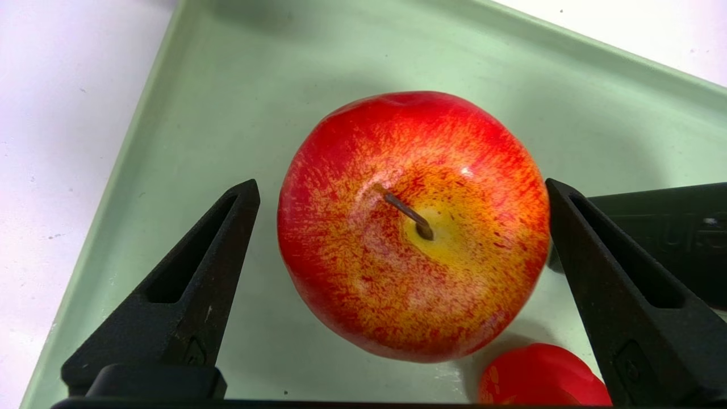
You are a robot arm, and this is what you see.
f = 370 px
### depth from camera for the green tray located at (x=228, y=114)
Reply in plain English.
The depth of the green tray located at (x=228, y=114) is 6.1 inches.

### Compute the norm of the vector from the red apple located at (x=411, y=228) to the green tray located at (x=228, y=114). Reply in plain English.
A straight line from the red apple located at (x=411, y=228) to the green tray located at (x=228, y=114) would be 4.1 inches long.

### Can you tell how far the red apple located at (x=411, y=228) is from the camera? Reply in plain English.
The distance between the camera and the red apple located at (x=411, y=228) comes out to 3.6 inches.

### How far from the camera would you say the spot at (x=551, y=128) is? Reply in plain English.
From the viewpoint of this photo, the spot at (x=551, y=128) is 6.5 inches away.

### For this image, determine the depth of the spot at (x=383, y=308). Reply in plain English.
The spot at (x=383, y=308) has a depth from the camera of 3.5 inches.

